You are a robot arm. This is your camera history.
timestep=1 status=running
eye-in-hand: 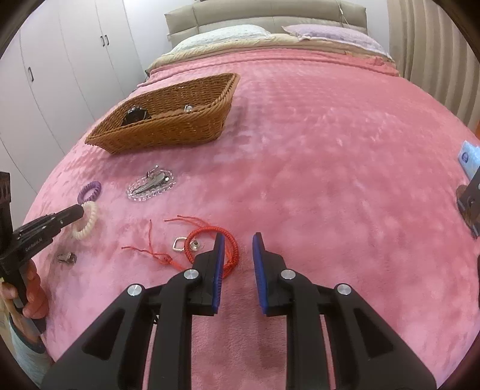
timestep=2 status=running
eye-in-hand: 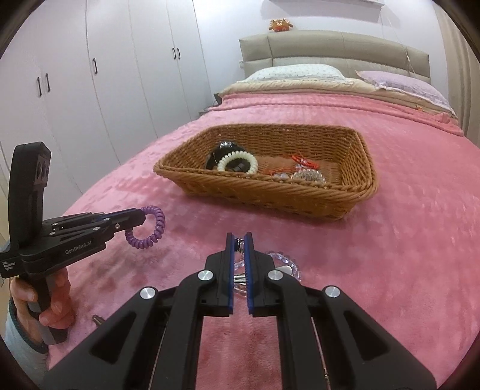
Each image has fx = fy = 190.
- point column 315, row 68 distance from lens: 90.2 cm
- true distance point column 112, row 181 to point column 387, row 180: 59.5 cm
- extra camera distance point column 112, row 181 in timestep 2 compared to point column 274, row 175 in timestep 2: 13.4 cm
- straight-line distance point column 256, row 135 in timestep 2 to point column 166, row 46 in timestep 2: 163.0 cm
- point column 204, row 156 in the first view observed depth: 23.5 cm
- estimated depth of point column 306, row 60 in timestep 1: 69.6 cm
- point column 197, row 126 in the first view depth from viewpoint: 22.2 cm
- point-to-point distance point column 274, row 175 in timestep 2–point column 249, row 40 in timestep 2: 171.3 cm
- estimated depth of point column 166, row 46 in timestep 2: 116.3 cm
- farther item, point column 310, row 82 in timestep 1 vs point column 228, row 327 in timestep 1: point column 310, row 82 in timestep 1
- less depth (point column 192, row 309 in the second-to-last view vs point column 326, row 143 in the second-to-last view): point column 192, row 309 in the second-to-last view
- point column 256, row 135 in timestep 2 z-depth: 33.3 cm
